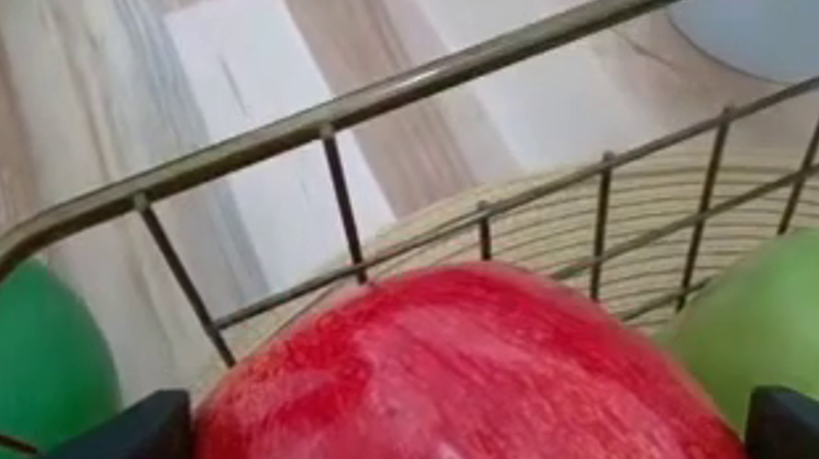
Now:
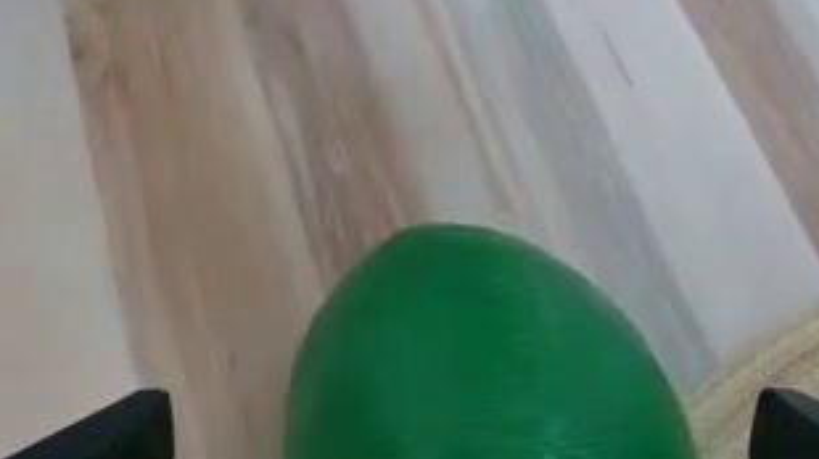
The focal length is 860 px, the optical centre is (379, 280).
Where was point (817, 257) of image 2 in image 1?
[386, 200]
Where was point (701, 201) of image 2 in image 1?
[287, 178]
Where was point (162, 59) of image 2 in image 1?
out of view
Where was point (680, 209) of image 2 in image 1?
[267, 188]
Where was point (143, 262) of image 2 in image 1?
out of view
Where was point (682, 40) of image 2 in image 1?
[291, 52]
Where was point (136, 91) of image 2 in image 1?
out of view
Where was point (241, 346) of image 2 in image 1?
out of view
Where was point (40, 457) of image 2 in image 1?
on the gripper
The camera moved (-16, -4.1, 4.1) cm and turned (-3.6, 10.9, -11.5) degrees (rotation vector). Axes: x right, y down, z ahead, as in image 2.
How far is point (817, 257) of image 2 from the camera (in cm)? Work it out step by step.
Same point in image 1: (386, 200)
Lens distortion: small
With the camera's turn undone = (386, 200) rotated by (3.6, -10.9, 11.5) degrees = (243, 130)
Shift in x = 243 − 817 = -574 px
Pixels from centre = 243 − 379 = -136 px
Depth = (focal length × move right − pixels from centre × move ahead) ÷ shift = (860 × (-16) − (-136) × 4.1) ÷ (-574) = (-13760 − (-557.6)) ÷ (-574) = -13202.4 ÷ (-574) = 23.0 cm
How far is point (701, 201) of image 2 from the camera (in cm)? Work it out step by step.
Same point in image 1: (287, 178)
Lens distortion: small
With the camera's turn undone = (287, 178) rotated by (3.6, -10.9, 11.5) degrees = (145, 84)
Shift in x = 145 − 701 = -556 px
Pixels from centre = 145 − 379 = -234 px
Depth = (focal length × move right − pixels from centre × move ahead) ÷ shift = (860 × (-16) − (-234) × 4.1) ÷ (-556) = (-13760 − (-959.4)) ÷ (-556) = -12800.6 ÷ (-556) = 23.0 cm
